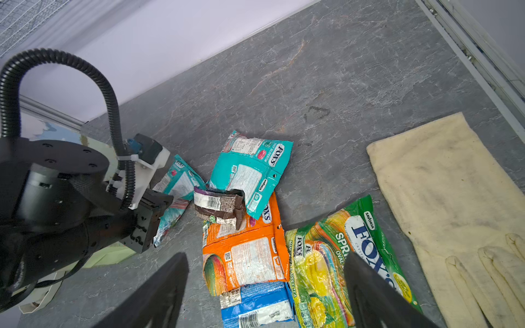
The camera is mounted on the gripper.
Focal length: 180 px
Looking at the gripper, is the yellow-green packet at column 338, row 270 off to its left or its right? right
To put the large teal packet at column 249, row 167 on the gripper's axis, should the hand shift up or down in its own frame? down
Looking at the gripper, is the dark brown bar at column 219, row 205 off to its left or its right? left
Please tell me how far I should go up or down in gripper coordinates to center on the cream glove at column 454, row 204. down by 2.6 inches
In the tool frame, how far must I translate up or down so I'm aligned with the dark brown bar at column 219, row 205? down by 4.8 inches
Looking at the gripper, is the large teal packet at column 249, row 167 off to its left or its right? left
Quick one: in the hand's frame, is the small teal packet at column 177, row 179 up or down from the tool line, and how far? down by 5.0 inches
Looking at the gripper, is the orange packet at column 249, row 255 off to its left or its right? left
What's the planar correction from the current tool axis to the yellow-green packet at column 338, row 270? right by 3.7 inches / down by 5.4 inches
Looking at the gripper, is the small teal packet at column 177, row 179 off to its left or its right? left
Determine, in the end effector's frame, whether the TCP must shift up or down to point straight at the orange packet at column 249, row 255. down
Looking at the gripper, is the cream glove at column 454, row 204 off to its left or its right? right
